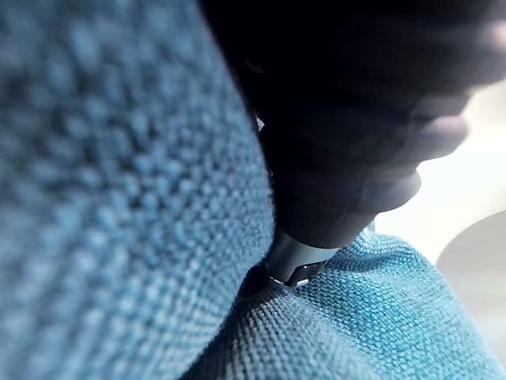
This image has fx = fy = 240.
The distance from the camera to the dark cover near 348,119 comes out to 57 millimeters.
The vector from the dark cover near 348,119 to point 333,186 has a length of 20 millimeters.
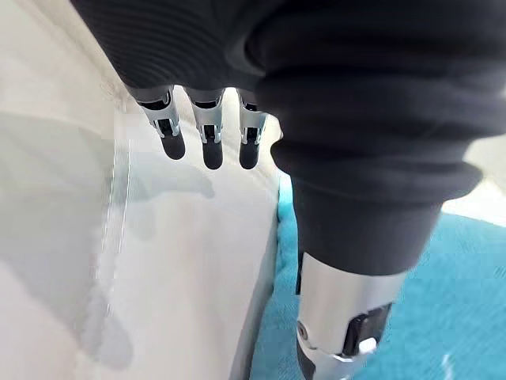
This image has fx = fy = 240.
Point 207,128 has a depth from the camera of 154 millimeters.
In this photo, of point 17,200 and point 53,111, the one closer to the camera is point 17,200.
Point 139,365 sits 123 millimeters from the camera.
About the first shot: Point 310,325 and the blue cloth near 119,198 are 65 millimeters apart.
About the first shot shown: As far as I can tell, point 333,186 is 70 millimeters from the camera.
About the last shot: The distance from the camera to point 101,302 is 119 millimeters.
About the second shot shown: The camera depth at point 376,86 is 47 millimeters.
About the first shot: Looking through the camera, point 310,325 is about 74 millimeters away.
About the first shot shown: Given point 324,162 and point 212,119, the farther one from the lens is point 324,162.
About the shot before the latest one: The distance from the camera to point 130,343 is 43 millimeters.
